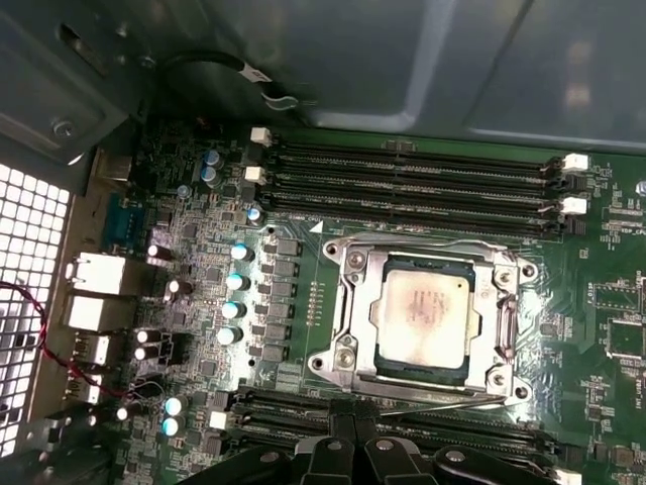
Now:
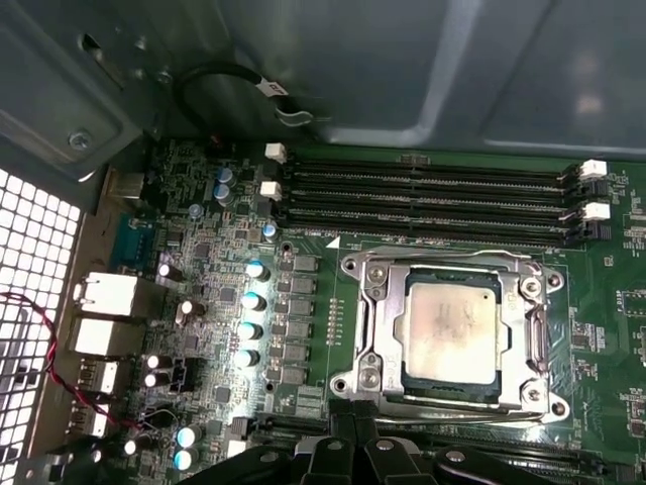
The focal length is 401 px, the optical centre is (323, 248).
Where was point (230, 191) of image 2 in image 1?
[217, 173]
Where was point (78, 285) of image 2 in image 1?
[69, 264]
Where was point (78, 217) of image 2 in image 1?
[67, 200]
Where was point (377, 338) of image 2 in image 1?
[353, 321]
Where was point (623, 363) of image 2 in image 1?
[587, 352]
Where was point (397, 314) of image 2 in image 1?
[373, 299]
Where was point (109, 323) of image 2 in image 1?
[100, 301]
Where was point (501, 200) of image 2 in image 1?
[482, 190]
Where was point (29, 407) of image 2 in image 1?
[27, 377]
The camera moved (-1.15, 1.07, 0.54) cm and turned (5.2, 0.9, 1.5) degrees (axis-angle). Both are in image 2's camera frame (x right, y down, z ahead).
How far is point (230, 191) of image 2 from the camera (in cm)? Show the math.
Match in image 1: (217, 173)
Lens distortion: small
Without the rotation = (217, 173) rotated by (-5.2, -0.9, -1.5) degrees = (210, 213)
Parallax in y = 213 − 191 = 22 px
Pixels from centre = 213 − 248 = -35 px
Depth = (focal length × move down − pixels from centre × move ahead) ÷ parallax = (401 × 1.07 − (-35) × 0.54) ÷ 22 = (429.07 − (-18.9)) ÷ 22 = 447.97 ÷ 22 = 20.4 cm
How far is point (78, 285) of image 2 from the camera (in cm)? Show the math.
Match in image 1: (69, 264)
Lens distortion: small
Without the rotation = (69, 264) rotated by (-5.2, -0.9, -1.5) degrees = (59, 308)
Parallax in y = 308 − 285 = 23 px
Pixels from centre = 308 − 248 = 60 px
Depth = (focal length × move down − pixels from centre × move ahead) ÷ parallax = (401 × 1.07 − 60 × 0.54) ÷ 23 = (429.07 − 32.4) ÷ 23 = 396.67 ÷ 23 = 17.2 cm
